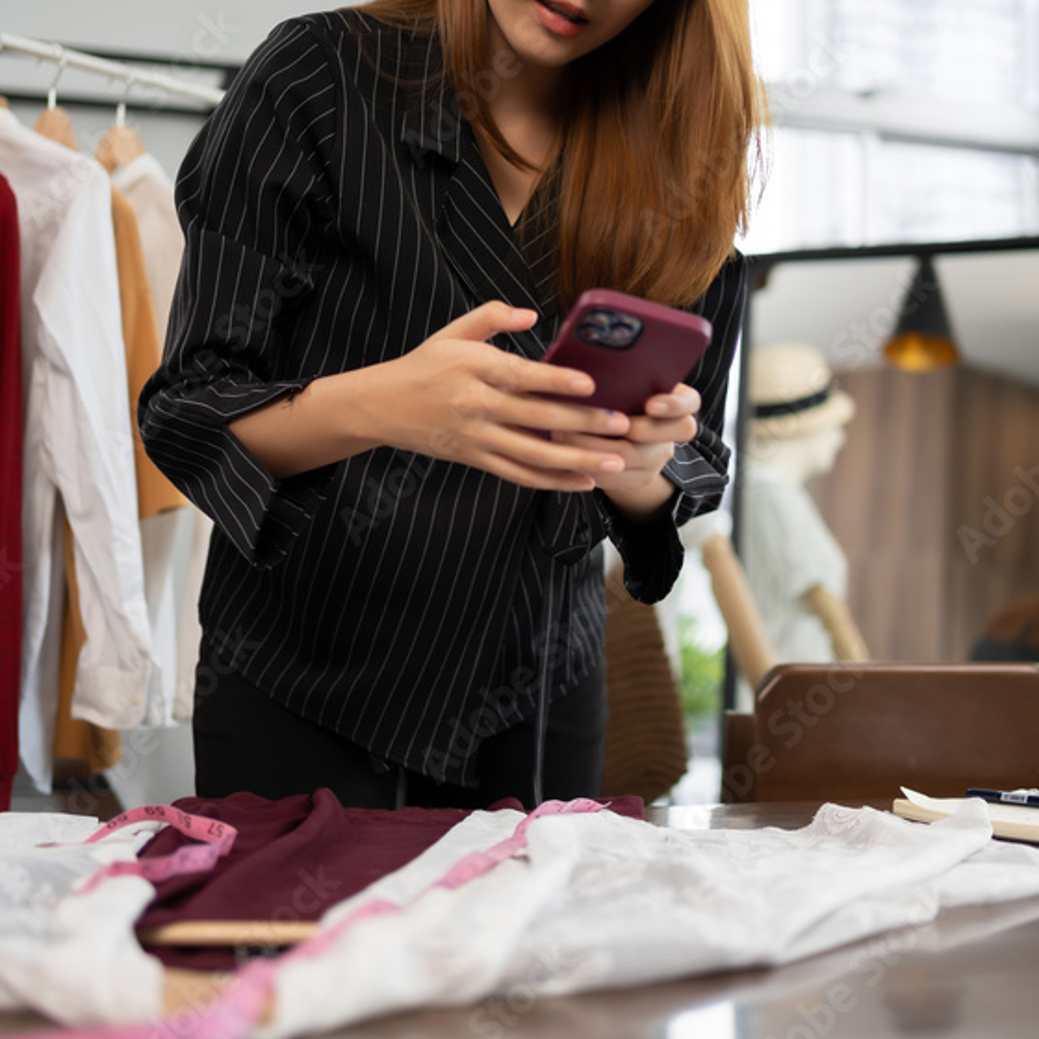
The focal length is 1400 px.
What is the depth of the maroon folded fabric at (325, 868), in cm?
77.2
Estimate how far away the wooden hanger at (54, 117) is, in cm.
249.0
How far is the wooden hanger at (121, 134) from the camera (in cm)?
265.4
